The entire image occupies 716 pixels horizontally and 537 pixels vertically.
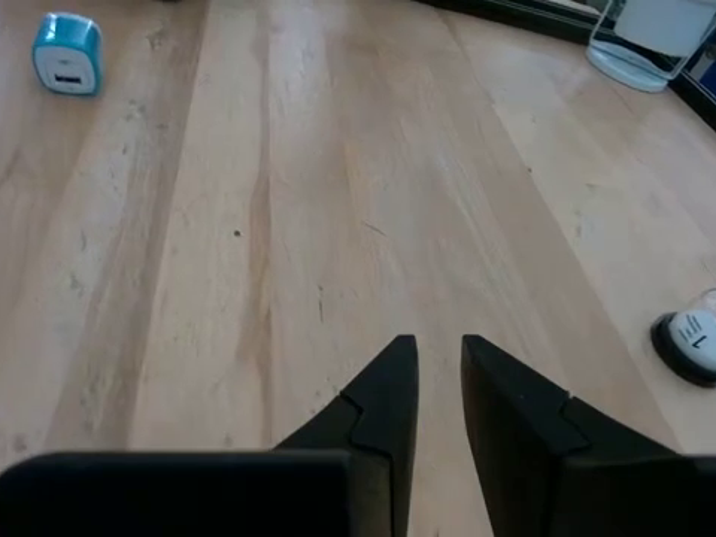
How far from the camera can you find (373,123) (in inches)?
13.64

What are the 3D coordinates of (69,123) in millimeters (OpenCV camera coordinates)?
(-155, -78, 270)

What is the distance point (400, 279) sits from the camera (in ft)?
0.82

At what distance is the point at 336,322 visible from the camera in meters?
0.22

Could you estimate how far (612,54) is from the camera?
0.55 meters

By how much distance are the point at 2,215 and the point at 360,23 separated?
35.8 centimetres

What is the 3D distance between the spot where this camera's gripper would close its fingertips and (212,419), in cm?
10.8

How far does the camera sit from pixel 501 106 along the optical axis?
417mm

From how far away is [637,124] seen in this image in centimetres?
47.1

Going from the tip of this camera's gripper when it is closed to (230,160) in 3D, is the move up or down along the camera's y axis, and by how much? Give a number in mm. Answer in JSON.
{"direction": "up", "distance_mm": 81}

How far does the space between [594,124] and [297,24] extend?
0.29 metres

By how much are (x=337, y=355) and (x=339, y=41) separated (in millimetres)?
319

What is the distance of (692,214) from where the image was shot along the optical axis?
0.38 metres

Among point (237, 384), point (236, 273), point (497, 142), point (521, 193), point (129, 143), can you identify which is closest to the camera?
point (237, 384)

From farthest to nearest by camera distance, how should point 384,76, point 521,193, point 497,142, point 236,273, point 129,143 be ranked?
point 384,76 > point 497,142 > point 521,193 > point 129,143 > point 236,273

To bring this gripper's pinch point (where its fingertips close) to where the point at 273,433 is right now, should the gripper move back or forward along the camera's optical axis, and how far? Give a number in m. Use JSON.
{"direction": "forward", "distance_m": 0.074}

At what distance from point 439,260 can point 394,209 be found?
0.04 meters

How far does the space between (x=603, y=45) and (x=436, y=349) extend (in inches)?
20.47

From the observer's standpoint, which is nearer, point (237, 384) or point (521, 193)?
point (237, 384)

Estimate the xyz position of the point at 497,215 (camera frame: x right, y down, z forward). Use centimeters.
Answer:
(9.0, -3.4, 30.8)

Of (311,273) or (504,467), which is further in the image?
(311,273)

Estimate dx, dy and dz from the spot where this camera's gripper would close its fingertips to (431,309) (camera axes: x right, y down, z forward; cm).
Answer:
(1.9, 0.1, 13.2)

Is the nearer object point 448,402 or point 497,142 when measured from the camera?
point 448,402

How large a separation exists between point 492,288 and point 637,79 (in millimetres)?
441

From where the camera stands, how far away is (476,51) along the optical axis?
1.616ft

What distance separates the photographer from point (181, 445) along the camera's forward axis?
17.2cm

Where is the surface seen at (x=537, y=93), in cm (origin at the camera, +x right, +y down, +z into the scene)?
(17.4, -17.0, 45.7)
